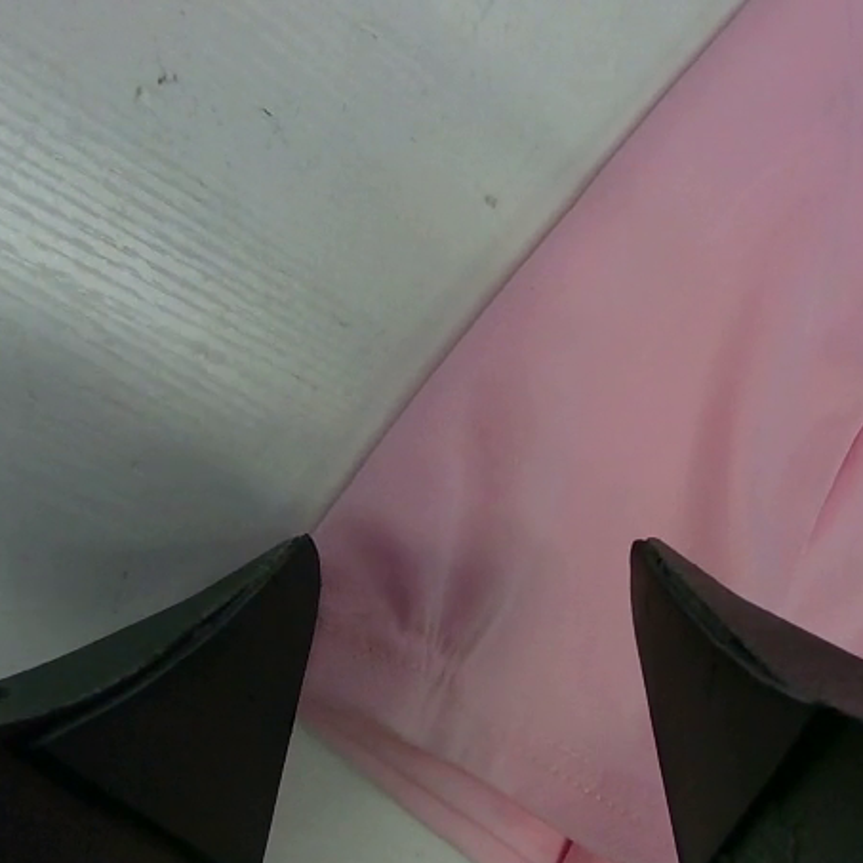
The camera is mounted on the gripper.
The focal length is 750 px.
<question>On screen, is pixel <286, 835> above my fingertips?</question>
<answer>no</answer>
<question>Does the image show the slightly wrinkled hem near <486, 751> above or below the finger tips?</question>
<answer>below</answer>
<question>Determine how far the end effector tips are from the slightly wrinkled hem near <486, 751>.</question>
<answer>approx. 68 millimetres</answer>
